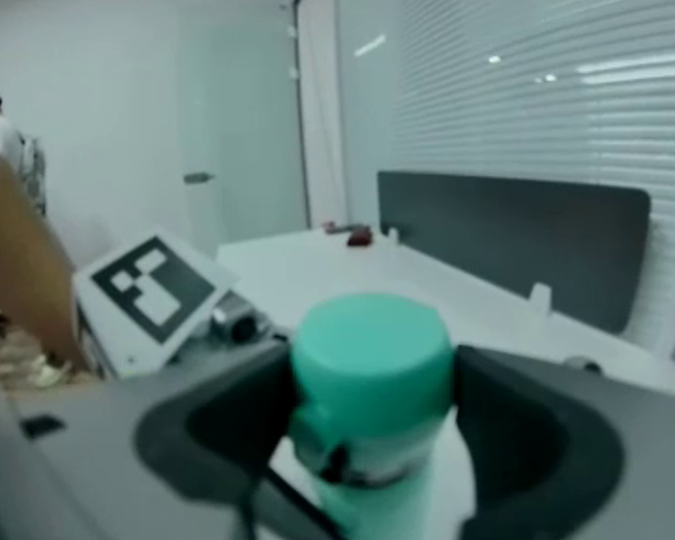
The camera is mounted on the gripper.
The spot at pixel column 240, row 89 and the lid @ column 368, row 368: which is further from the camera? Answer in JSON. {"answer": "spot at pixel column 240, row 89"}
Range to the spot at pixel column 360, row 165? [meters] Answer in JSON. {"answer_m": 1.138}
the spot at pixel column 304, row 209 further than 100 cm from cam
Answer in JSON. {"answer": true}
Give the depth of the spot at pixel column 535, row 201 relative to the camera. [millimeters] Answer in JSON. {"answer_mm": 422}
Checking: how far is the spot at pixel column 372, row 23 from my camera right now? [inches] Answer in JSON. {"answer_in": 31.2}
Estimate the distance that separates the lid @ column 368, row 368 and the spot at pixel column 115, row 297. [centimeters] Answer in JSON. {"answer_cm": 12.4}
